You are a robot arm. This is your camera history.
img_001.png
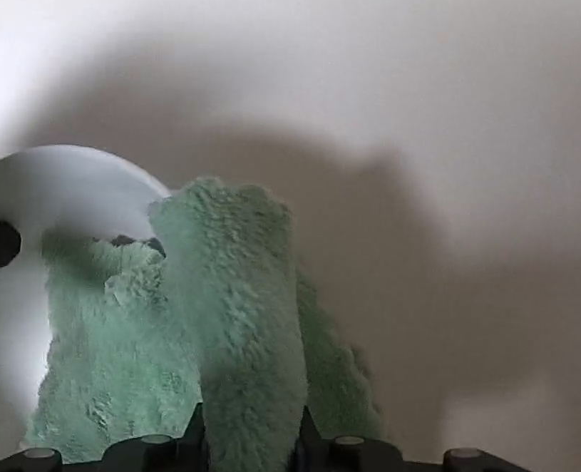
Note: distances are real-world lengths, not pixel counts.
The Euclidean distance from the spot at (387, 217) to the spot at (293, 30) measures 3.5 inches.
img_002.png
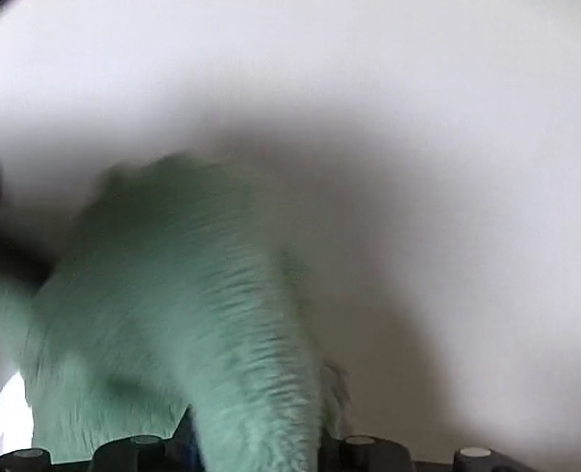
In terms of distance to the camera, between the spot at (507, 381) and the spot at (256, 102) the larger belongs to the spot at (256, 102).
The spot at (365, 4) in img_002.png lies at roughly 11.1 inches from the camera.
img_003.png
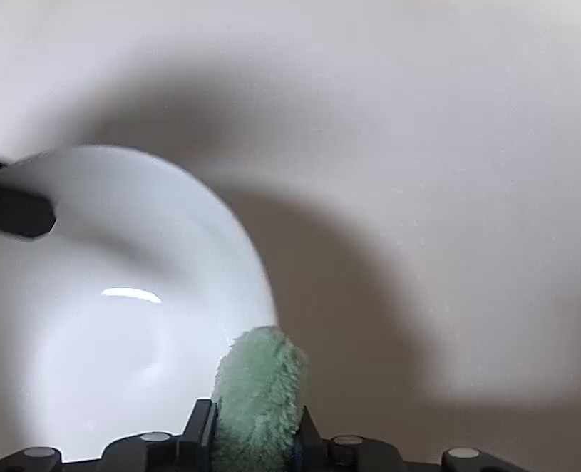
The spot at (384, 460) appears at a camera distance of 3.4 inches.
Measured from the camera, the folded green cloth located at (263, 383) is 4.8 inches away.
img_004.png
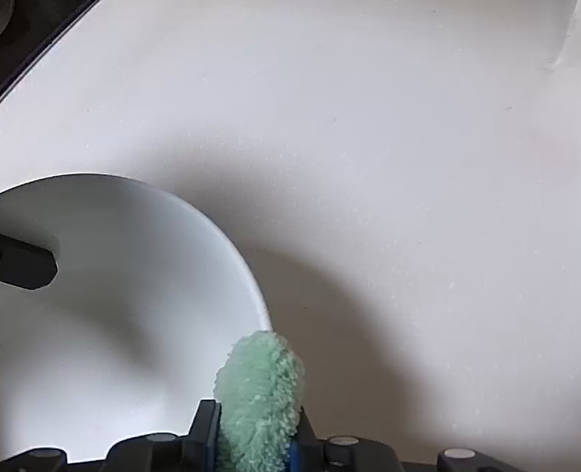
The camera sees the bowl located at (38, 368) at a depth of 7.9 inches.
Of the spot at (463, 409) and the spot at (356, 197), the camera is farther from the spot at (356, 197).
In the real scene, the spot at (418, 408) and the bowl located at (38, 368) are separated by 6.3 inches, point to point.
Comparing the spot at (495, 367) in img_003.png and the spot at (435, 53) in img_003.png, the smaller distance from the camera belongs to the spot at (495, 367) in img_003.png.
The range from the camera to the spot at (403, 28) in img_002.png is 10.8 inches.
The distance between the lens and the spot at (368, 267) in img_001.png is 7.1 inches.
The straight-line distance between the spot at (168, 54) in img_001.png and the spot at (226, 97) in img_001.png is 1.6 inches.
